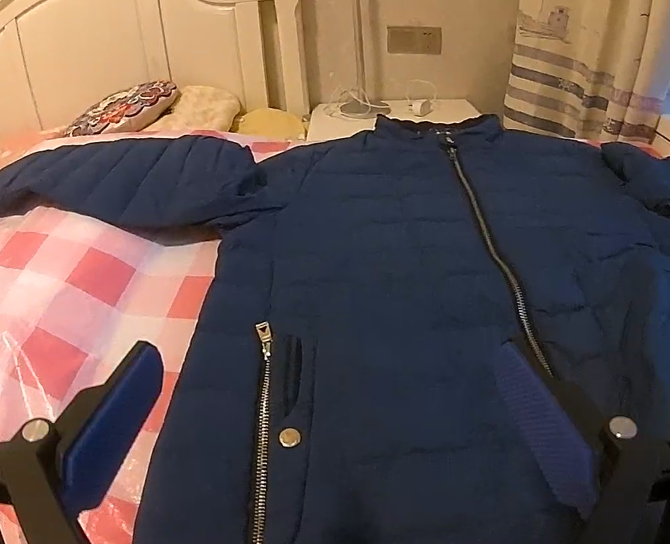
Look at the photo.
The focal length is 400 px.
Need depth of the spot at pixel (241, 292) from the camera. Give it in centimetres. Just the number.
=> 33.2
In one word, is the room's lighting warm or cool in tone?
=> Warm
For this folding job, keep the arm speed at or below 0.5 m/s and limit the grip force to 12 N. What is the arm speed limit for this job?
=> The arm speed limit is 0.5 m/s.
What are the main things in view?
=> Jacket, bed, pillows, curtain, white nightstand, wall outlet, gripper
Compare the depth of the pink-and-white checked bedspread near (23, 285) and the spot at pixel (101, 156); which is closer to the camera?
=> pink-and-white checked bedspread near (23, 285)
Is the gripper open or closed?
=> The gripper is open, with its two fingers held wide apart.
